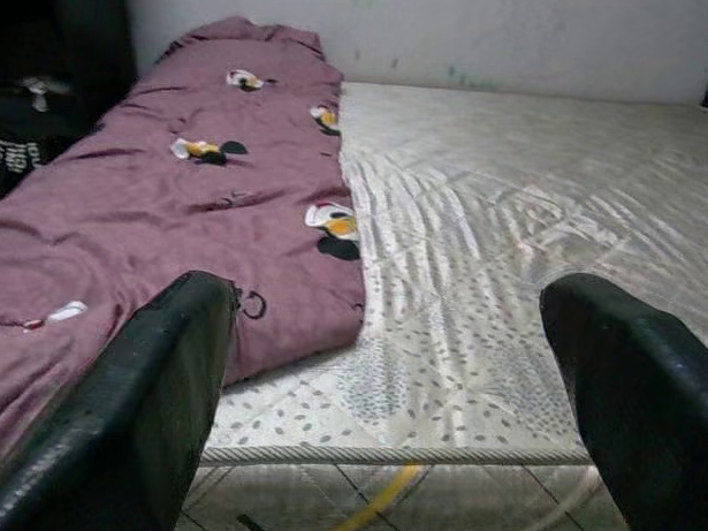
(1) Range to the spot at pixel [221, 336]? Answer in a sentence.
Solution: The z-distance from the camera to the spot at pixel [221, 336] is 0.092 m.
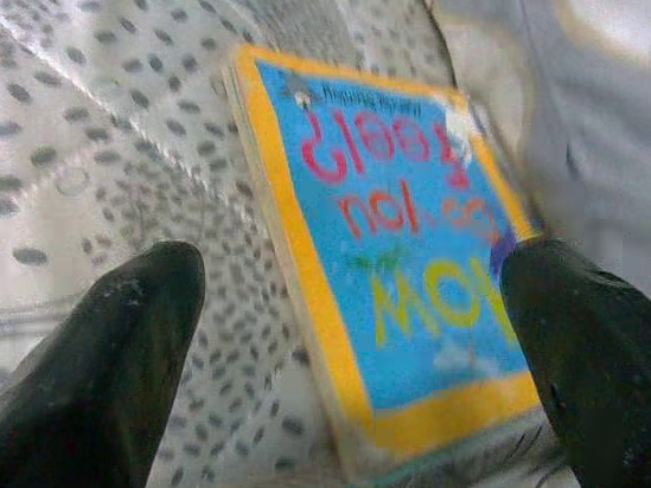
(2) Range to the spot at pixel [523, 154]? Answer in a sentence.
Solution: The z-distance from the camera to the spot at pixel [523, 154] is 0.269 m.
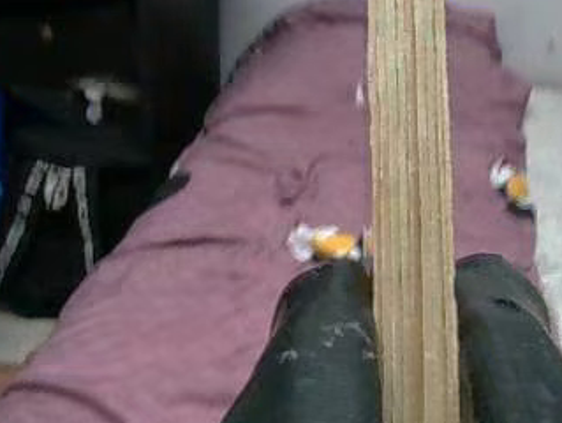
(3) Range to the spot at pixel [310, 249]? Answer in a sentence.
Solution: The z-distance from the camera to the spot at pixel [310, 249] is 0.808 m.
